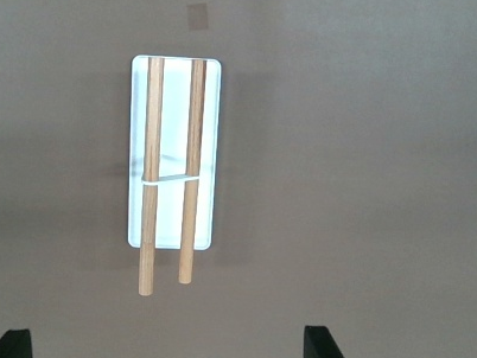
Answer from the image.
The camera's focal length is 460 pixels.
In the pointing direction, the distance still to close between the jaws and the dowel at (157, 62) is 10.5 inches.
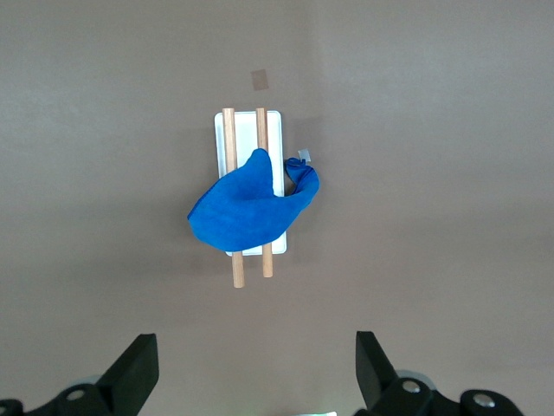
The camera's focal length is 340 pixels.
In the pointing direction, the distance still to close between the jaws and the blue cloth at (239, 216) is 10.3 inches.
